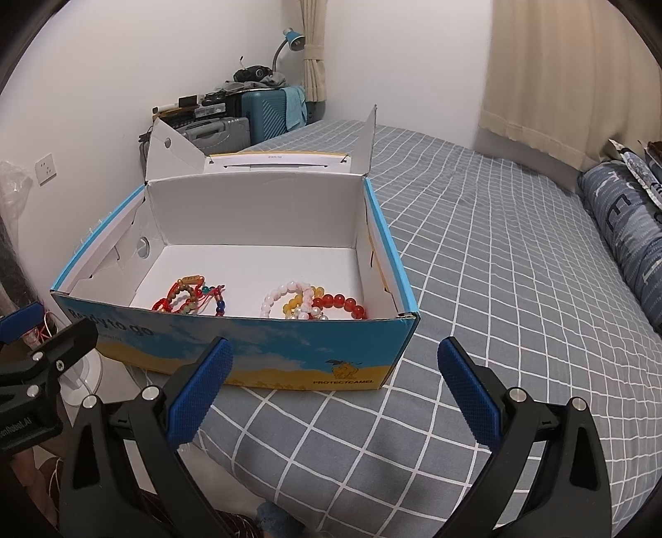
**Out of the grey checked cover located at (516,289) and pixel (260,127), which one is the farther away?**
Pixel (260,127) lies farther out.

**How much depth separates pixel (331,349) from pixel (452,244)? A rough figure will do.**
Pixel (452,244) sits 271 mm further back.

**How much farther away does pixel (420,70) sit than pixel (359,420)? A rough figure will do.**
Around 703 mm, I think.

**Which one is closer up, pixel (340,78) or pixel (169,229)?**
Pixel (169,229) is closest.

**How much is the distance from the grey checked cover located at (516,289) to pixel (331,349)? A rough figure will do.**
Around 350 mm, point to point.

